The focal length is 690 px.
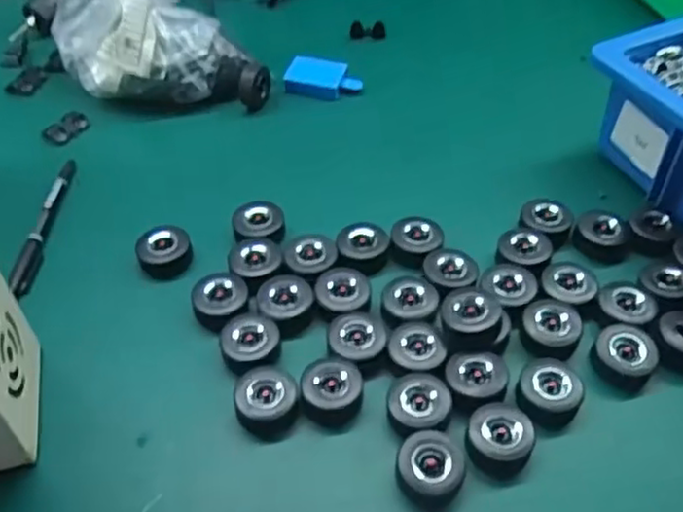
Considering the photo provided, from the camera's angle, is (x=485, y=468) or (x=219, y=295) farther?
(x=219, y=295)

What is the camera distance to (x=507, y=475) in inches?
15.54

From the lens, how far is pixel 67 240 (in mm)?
506

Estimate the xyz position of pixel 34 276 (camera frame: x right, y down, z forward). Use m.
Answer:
(-0.213, 0.015, 0.481)

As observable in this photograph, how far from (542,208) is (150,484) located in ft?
1.059

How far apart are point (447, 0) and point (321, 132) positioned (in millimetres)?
239

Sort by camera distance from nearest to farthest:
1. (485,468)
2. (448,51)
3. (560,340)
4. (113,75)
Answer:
1. (485,468)
2. (560,340)
3. (113,75)
4. (448,51)

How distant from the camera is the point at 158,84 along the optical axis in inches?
23.29

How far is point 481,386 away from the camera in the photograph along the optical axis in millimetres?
407

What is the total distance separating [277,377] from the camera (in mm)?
414

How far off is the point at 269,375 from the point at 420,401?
91mm

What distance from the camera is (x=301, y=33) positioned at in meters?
0.697

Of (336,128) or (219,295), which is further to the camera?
(336,128)

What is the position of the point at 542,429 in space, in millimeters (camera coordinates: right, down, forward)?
(120, 104, 414)

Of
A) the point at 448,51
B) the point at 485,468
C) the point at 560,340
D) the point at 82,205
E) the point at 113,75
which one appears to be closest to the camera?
the point at 485,468

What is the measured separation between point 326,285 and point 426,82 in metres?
0.270

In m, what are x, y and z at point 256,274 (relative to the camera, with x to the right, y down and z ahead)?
(-0.058, 0.012, 0.470)

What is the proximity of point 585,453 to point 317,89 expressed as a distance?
0.379 metres

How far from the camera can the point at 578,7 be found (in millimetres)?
712

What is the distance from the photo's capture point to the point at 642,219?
1.641ft

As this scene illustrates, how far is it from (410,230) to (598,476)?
0.657ft

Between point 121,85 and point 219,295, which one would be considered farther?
point 121,85

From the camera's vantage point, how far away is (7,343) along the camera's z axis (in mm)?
383
